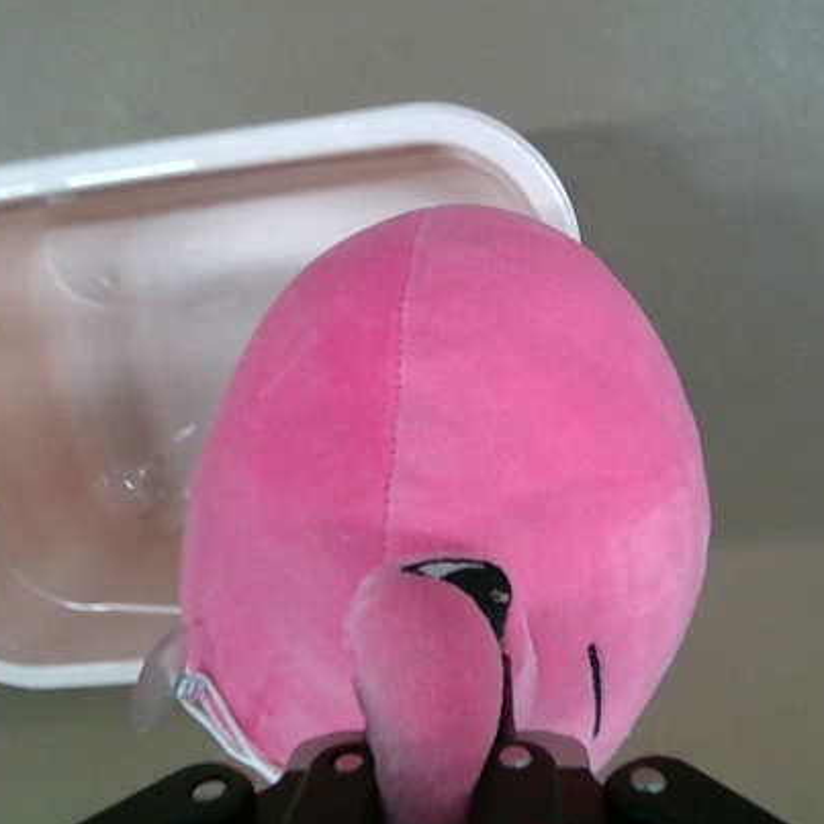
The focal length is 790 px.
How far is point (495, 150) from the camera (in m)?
0.29
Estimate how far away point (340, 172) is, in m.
0.43
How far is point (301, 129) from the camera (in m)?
0.29
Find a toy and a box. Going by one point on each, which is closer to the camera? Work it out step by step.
Toy: at (448, 481), depth: about 17.3 cm
Box: at (50, 313), depth: about 45.2 cm
Compare the depths: 17.3 < 45.2
Closer to the camera: toy
